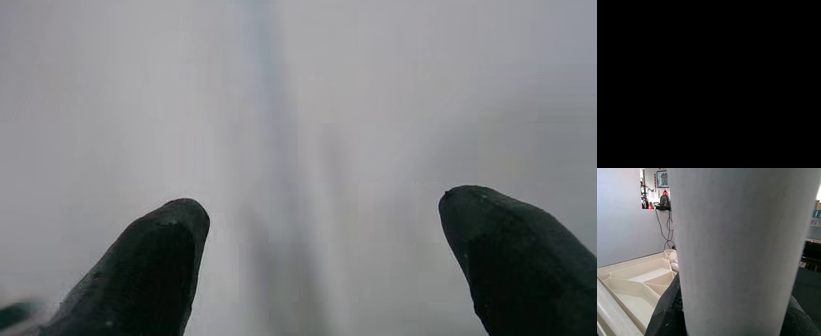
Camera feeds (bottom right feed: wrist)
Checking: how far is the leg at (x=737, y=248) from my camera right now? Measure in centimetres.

Roughly 4.9cm.

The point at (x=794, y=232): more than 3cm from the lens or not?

yes

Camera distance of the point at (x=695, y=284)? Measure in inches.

I'd say 2.3in.

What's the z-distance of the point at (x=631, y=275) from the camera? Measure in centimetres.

About 44.3cm.

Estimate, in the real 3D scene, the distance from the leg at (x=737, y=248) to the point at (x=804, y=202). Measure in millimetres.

27mm

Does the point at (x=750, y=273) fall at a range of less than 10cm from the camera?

yes

